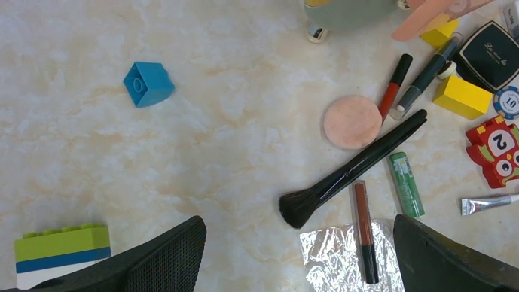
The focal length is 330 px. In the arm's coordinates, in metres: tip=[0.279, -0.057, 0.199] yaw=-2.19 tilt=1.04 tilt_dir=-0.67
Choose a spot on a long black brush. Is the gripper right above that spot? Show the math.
Long black brush: at (301, 202)
Where the gripper would land: (283, 230)
Gap right in the picture ≈ 0.017 m
Gap up in the picture ≈ 0.027 m
Picture right, in the arm's axes = (cos(yaw), sin(yaw)) = (cos(-2.19), sin(-2.19)) = (-0.580, -0.814)
Picture up, in the arm's axes = (-sin(yaw), cos(yaw)) = (0.814, -0.580)
Move = gap right · picture right + gap up · picture up = 0.017 · (-0.580, -0.814) + 0.027 · (0.814, -0.580) = (0.012, -0.029) m
Goal = tip + move = (0.279, -0.057) + (0.012, -0.029) = (0.291, -0.086) m
Length of the move = √(0.012² + (-0.029)²) = 0.031 m
Lined up (within 0.02 m)? 0.031 ≥ 0.02, so no
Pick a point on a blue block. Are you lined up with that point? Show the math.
Blue block: at (148, 83)
Where the gripper would land: (283, 230)
Gap right in the picture ≈ -0.129 m
Gap up in the picture ≈ 0.136 m
Picture right, in the arm's axes = (cos(yaw), sin(yaw)) = (cos(-2.19), sin(-2.19)) = (-0.580, -0.814)
Picture up, in the arm's axes = (-sin(yaw), cos(yaw)) = (0.814, -0.580)
Move = gap right · picture right + gap up · picture up = -0.129 · (-0.580, -0.814) + 0.136 · (0.814, -0.580) = (0.186, 0.026) m
Goal = tip + move = (0.279, -0.057) + (0.186, 0.026) = (0.465, -0.031) m
Length of the move = √(0.186² + 0.026²) = 0.188 m
Lined up (within 0.02 m)? 0.188 ≥ 0.02, so no
